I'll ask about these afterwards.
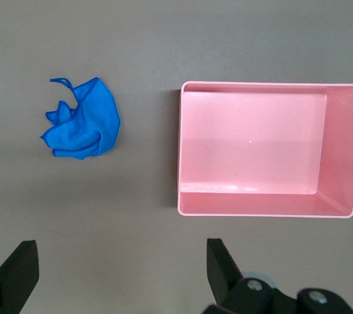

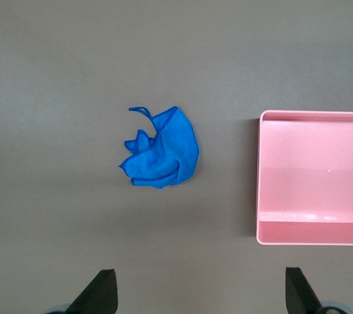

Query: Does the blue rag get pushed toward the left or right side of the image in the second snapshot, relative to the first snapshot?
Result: right
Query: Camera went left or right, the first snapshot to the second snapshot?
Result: left
